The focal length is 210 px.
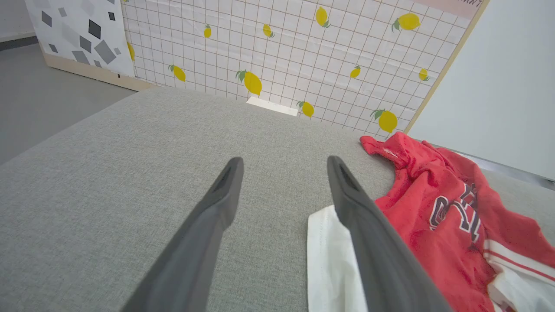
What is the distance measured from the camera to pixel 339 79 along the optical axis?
0.822 metres

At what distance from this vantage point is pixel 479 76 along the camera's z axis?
867 mm

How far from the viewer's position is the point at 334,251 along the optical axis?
0.196 meters

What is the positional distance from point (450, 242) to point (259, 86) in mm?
824

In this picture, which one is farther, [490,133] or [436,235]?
[490,133]

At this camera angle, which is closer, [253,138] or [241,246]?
[241,246]

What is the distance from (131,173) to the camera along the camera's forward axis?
0.227 meters

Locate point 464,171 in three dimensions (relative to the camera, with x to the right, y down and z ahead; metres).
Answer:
(0.311, 0.040, 0.336)

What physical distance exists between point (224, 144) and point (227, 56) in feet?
2.242

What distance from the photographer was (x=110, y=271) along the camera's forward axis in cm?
15.3

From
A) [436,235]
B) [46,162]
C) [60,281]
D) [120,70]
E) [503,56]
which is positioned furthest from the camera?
[120,70]

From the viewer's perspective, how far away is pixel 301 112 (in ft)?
3.039

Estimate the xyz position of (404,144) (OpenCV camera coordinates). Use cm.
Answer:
(19.6, -0.5, 31.9)

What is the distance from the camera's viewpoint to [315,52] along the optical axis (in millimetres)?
783

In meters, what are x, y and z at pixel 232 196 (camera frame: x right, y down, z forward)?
(-0.018, 0.020, 0.087)

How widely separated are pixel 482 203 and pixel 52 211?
0.444 meters

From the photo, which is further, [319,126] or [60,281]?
[319,126]

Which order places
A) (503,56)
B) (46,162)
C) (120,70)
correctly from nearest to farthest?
(46,162), (503,56), (120,70)

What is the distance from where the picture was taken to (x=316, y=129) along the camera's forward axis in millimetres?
380

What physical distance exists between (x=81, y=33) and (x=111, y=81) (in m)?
0.230

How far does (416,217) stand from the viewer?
21.7cm

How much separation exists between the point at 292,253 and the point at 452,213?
0.175m

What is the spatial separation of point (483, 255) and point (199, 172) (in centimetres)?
31.5
